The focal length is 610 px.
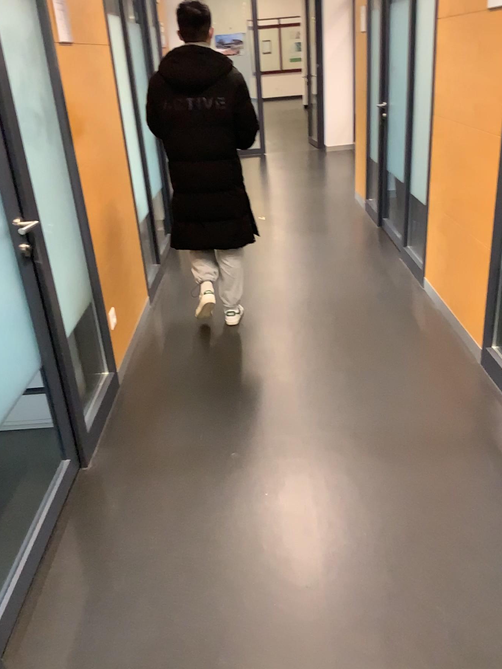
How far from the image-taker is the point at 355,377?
298 centimetres

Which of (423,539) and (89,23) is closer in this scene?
(423,539)

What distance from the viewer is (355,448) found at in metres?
2.46

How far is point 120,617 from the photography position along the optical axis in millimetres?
1794

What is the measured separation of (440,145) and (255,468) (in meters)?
2.20

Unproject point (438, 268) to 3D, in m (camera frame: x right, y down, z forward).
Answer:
(1.14, -0.40, 3.68)

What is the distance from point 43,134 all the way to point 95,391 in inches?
46.7

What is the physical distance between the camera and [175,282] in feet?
14.5

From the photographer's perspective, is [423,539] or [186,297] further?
[186,297]

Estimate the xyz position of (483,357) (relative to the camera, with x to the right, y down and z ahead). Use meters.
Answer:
(1.09, 0.11, 2.84)

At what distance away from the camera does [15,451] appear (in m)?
2.60

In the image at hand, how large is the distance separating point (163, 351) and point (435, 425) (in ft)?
5.06

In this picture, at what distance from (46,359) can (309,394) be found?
4.10 feet

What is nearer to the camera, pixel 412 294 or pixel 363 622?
pixel 363 622

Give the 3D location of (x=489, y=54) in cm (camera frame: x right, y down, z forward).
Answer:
(102, -120, 257)

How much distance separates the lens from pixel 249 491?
2.27 meters

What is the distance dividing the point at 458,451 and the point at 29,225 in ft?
5.83

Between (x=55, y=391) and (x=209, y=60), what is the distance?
184cm

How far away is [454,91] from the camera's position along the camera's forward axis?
3103mm

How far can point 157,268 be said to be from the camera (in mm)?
4685

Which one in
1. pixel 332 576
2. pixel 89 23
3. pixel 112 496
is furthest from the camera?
pixel 89 23

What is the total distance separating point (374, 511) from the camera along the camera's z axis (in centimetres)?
211

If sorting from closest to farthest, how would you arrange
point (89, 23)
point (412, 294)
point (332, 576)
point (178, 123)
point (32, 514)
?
point (332, 576) < point (32, 514) < point (89, 23) < point (178, 123) < point (412, 294)
